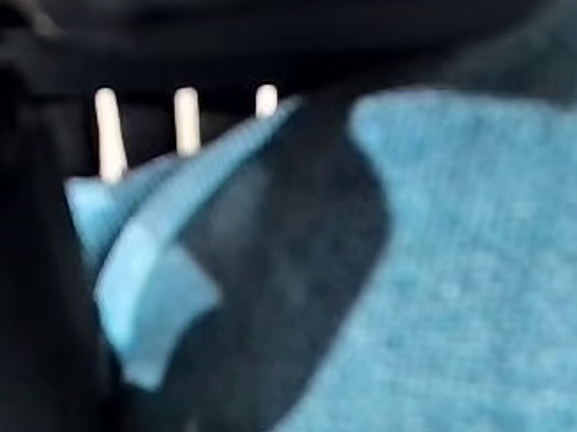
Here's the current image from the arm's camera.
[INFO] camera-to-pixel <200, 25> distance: 0.06 meters
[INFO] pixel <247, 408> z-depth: 0.09 meters
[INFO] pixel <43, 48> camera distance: 0.06 meters
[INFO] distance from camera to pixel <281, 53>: 0.07 meters
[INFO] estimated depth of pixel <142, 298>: 0.09 meters
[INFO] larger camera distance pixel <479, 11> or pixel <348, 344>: pixel <348, 344>
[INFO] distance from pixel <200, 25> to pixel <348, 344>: 0.06 meters
